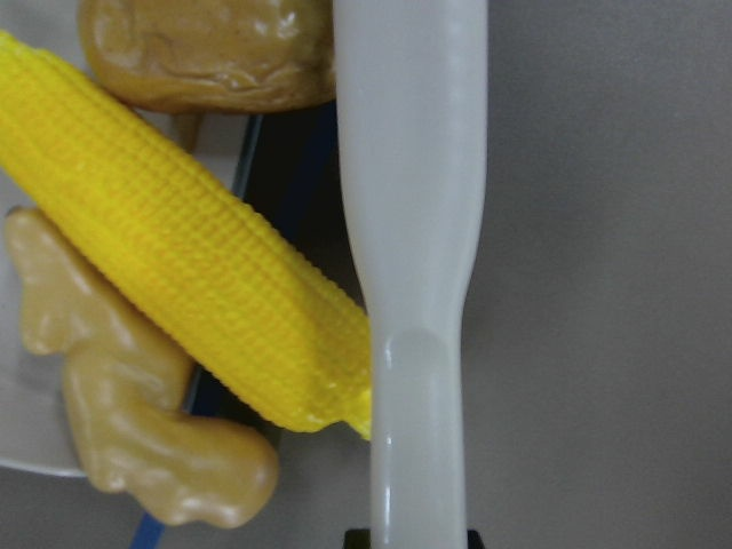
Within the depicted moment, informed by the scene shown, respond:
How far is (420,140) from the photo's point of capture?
12.3cm

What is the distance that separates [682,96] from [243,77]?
16.3 centimetres

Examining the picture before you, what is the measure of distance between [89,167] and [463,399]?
0.510 feet

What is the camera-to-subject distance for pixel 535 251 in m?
0.205

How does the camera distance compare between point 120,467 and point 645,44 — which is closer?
point 120,467

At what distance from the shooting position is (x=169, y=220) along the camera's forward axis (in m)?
0.160

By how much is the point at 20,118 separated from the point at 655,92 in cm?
21.8

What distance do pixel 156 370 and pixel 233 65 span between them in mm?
103

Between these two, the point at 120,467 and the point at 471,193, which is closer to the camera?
the point at 471,193

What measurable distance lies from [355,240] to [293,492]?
0.129 metres

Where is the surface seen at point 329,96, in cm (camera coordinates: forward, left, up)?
(16.9, 1.2, 5.6)

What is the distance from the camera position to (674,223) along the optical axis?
204mm

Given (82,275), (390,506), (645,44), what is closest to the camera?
(390,506)

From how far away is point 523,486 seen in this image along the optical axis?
0.698ft

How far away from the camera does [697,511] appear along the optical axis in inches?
8.36

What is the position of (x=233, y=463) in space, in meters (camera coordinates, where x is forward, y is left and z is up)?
(0.186, 0.047, -0.067)

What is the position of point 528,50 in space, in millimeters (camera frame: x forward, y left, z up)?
(200, -61, 84)

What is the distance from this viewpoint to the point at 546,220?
0.204 m

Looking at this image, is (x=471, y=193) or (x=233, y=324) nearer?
(x=471, y=193)

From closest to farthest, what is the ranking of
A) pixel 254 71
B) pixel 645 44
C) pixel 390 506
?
pixel 390 506, pixel 254 71, pixel 645 44

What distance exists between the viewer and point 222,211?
165 mm

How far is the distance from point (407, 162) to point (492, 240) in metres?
0.091

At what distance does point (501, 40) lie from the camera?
20.0cm
